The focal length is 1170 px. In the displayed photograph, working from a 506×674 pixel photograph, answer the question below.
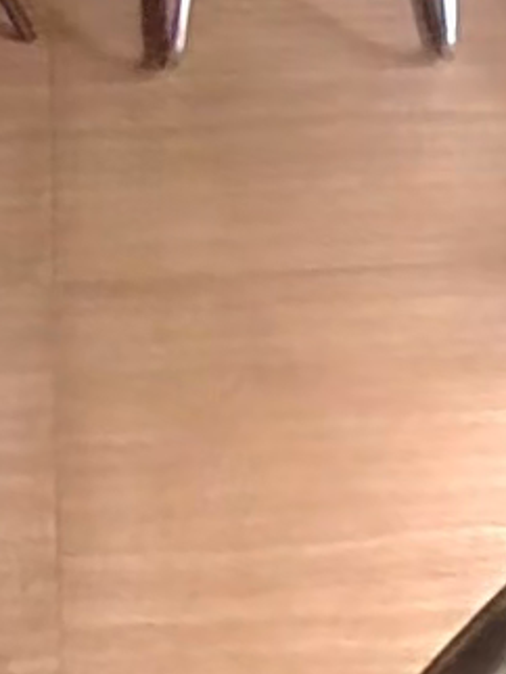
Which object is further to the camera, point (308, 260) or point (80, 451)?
point (308, 260)

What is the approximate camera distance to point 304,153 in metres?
1.884

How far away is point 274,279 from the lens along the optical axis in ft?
5.925

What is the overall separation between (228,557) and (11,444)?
1.115ft

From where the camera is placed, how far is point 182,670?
150.2cm

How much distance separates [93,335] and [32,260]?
169 millimetres

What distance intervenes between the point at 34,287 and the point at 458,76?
0.787 metres

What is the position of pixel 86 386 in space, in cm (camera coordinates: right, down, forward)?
(-23.6, 6.9, 165.7)

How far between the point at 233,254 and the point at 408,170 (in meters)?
0.319

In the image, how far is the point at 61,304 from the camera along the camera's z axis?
171.3cm

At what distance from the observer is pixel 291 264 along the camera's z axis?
1822 millimetres

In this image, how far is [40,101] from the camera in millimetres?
1836

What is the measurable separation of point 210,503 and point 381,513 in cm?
23.6

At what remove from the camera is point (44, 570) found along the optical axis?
154.8 centimetres

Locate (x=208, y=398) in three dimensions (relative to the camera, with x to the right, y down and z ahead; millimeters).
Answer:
(-64, 85, 1643)

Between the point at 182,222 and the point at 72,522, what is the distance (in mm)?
512

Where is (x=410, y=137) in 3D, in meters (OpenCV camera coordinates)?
(0.256, -0.326, 1.905)

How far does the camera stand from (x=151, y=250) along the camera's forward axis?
1845 millimetres

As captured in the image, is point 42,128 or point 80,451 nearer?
point 80,451

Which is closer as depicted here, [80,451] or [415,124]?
[80,451]

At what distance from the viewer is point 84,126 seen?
181.7 centimetres
